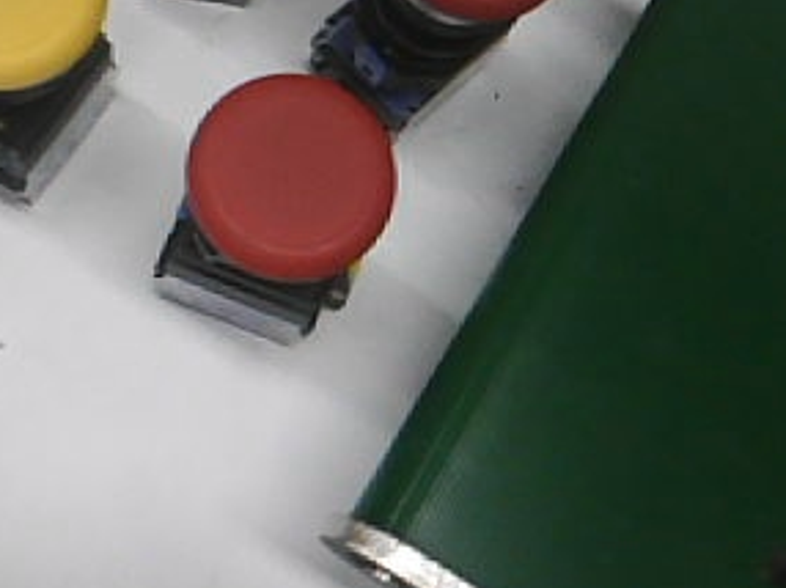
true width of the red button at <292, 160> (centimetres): 3.7
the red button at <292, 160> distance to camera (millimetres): 240
